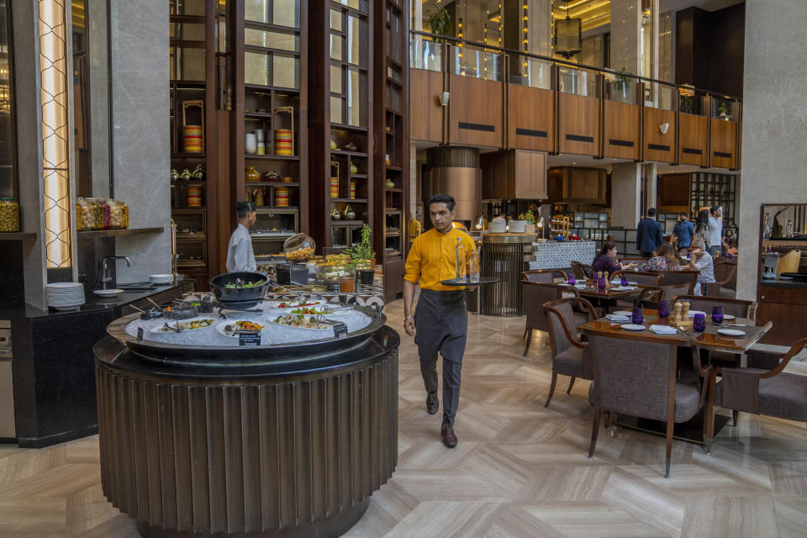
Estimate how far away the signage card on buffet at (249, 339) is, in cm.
212.5
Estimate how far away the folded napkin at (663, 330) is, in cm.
351.6
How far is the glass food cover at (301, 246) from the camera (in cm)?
425.8
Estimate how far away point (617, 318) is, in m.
4.047
